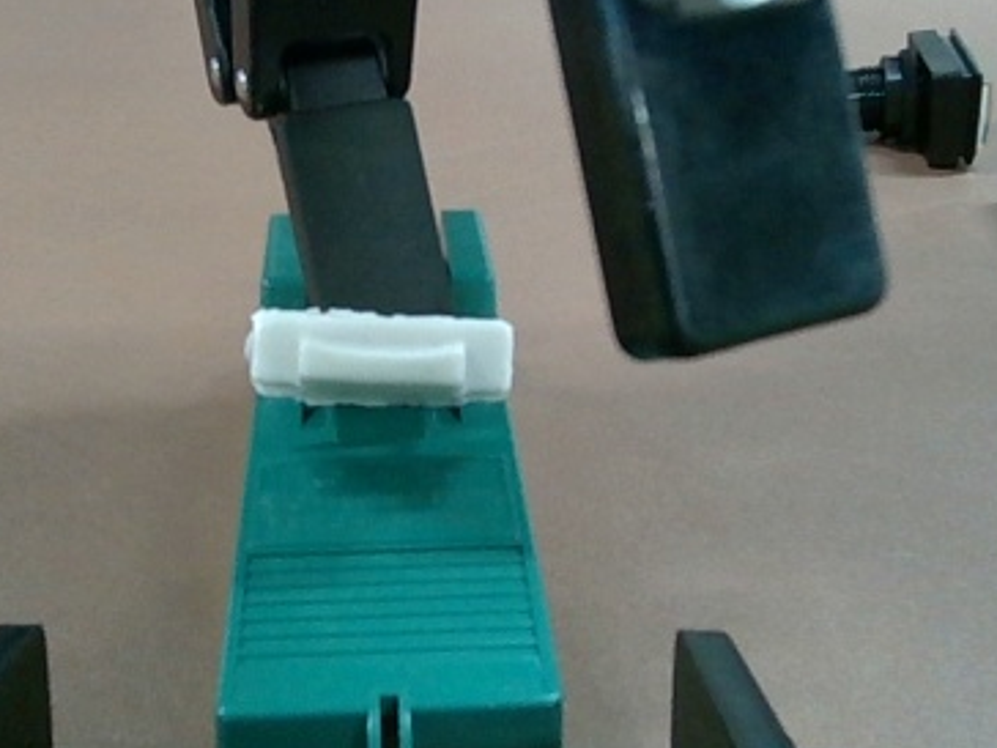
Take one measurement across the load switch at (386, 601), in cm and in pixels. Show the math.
Physical size ≈ 4.1 cm
Edges: (233, 605), (543, 598)
Size in the image = √((543 − 233)² + (605 − 598)²) = 310 px
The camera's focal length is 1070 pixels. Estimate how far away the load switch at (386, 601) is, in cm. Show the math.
Depth = focal length × physical size ÷ size in the image = 1070 × 4.1 ÷ 310 = 14.2 cm
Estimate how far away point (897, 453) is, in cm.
21.9
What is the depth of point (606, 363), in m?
0.246
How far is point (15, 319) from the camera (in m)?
0.257
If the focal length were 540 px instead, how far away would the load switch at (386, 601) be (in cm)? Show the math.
Depth = focal length × physical size ÷ size in the image = 540 × 4.1 ÷ 310 = 7.1 cm
